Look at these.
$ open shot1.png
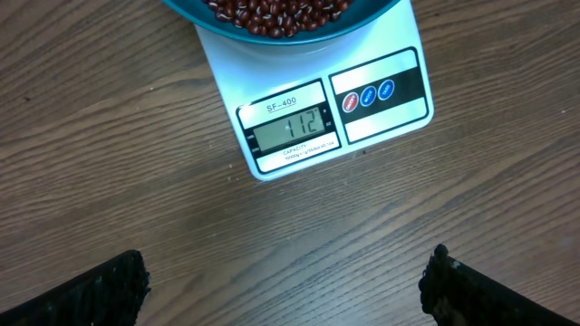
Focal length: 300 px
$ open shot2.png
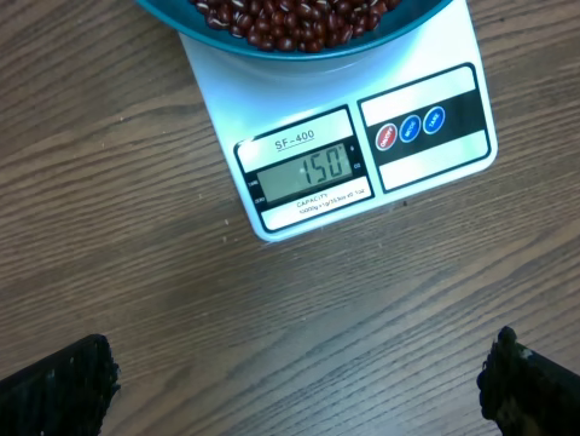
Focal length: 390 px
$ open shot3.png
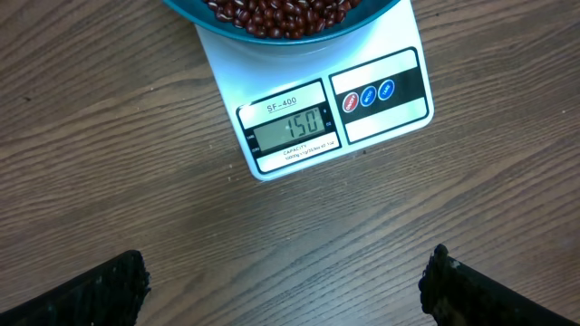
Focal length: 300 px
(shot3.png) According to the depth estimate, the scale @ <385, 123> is 9.1in from the camera.
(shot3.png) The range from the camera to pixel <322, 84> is 8.6in.
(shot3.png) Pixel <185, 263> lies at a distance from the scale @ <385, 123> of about 8.2in.
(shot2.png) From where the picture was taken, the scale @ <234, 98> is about 8.5in away.
